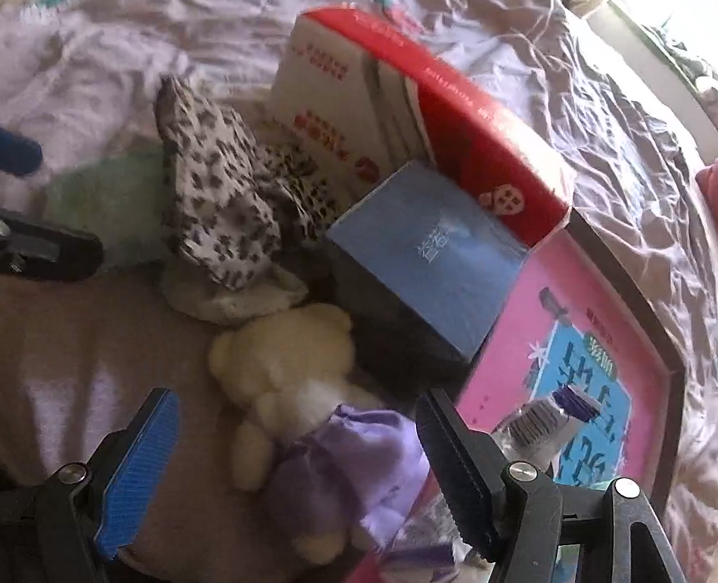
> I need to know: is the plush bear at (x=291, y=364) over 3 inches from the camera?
Yes
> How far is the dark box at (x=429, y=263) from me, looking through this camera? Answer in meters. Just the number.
0.152
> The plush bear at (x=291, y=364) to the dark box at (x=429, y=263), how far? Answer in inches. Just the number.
2.6
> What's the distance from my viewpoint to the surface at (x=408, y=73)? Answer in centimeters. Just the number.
17.2
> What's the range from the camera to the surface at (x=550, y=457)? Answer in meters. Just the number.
0.134
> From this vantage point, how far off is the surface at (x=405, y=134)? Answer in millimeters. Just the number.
185
